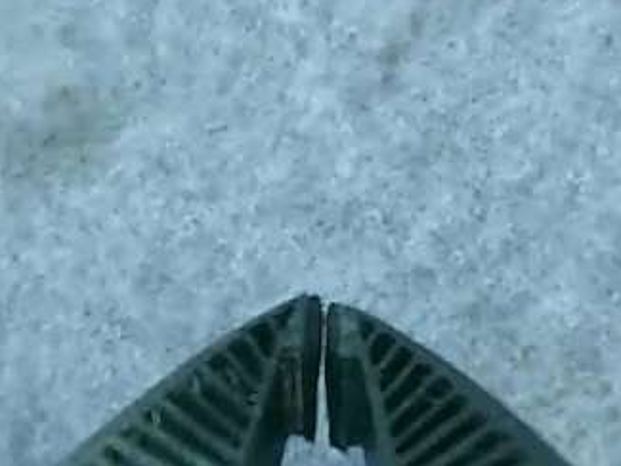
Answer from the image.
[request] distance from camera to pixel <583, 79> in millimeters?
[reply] 136 millimeters
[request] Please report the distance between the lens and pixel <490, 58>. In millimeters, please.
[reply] 139 millimeters
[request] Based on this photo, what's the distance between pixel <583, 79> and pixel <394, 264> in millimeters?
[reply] 43 millimeters
